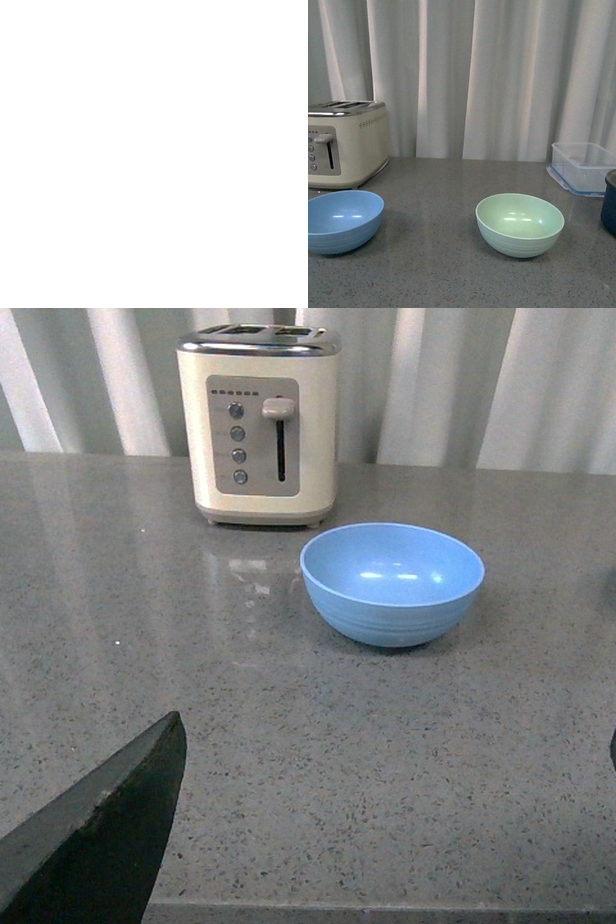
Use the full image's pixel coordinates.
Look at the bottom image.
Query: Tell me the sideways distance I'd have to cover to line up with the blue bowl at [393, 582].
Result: 3.3 cm right
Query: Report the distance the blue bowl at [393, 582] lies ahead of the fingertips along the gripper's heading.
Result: 32.7 cm
